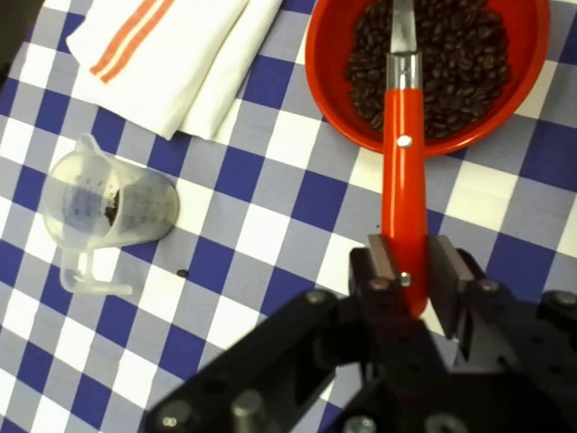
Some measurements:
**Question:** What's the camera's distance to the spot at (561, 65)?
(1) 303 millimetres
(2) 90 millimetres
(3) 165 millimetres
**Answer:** (1) 303 millimetres

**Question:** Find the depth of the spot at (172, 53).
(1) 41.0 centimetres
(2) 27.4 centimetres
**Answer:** (1) 41.0 centimetres

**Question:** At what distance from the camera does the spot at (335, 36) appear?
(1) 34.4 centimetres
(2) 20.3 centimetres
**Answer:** (1) 34.4 centimetres

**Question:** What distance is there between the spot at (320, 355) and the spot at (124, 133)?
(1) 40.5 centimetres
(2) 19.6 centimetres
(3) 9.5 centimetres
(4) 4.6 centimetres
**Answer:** (1) 40.5 centimetres

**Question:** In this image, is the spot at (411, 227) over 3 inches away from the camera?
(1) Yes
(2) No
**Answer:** (1) Yes

